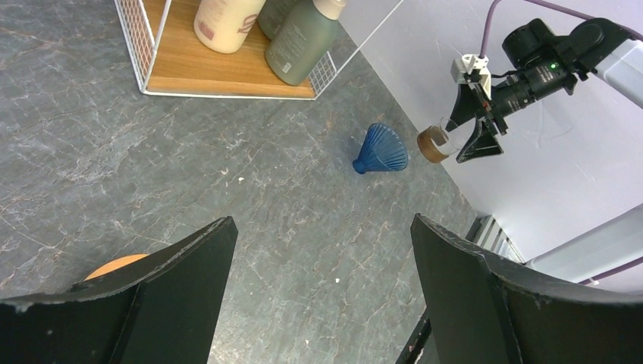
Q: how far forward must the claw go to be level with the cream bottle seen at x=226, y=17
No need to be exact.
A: For the fingertips to be even with the cream bottle seen at x=226, y=17, the arm must advance 40 cm.
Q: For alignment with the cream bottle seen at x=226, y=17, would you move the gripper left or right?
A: Aligning the TCP with the cream bottle seen at x=226, y=17 requires a shift to the left.
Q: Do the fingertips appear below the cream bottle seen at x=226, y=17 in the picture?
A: Yes.
